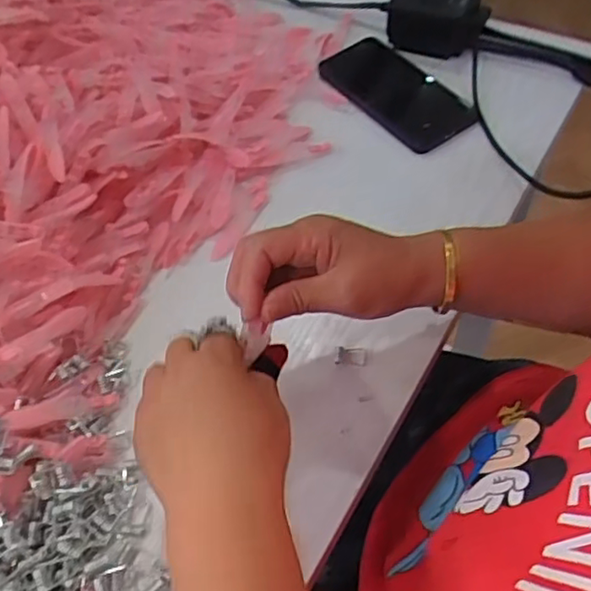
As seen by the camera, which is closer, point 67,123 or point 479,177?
point 67,123

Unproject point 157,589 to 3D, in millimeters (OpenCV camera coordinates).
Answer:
(-83, 177, 379)

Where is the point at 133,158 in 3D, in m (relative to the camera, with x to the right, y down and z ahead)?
(-0.135, -0.114, 0.525)

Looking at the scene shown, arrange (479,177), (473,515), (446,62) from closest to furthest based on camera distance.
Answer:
1. (473,515)
2. (479,177)
3. (446,62)

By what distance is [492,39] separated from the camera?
67.1 cm

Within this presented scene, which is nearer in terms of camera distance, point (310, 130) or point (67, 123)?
point (67, 123)

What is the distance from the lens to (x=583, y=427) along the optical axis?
12.56 inches

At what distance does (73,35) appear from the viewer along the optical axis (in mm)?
627

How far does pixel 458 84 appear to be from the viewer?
2.120ft

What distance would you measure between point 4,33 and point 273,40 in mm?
279

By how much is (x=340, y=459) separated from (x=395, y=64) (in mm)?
451

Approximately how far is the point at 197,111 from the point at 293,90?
0.11 metres

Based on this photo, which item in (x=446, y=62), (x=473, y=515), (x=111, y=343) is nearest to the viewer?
(x=473, y=515)

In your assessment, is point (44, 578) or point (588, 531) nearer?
point (588, 531)

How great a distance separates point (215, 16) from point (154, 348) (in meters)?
0.44

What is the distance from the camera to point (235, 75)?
0.62 m

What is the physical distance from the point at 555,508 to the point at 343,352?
0.19 metres

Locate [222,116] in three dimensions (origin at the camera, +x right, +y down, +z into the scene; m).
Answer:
(-0.069, -0.170, 0.598)

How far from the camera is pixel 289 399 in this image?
17.39 inches

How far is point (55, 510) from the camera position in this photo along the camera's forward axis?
0.39 m

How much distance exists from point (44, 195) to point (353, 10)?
1.440ft

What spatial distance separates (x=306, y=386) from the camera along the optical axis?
0.45 meters

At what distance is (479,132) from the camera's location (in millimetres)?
591
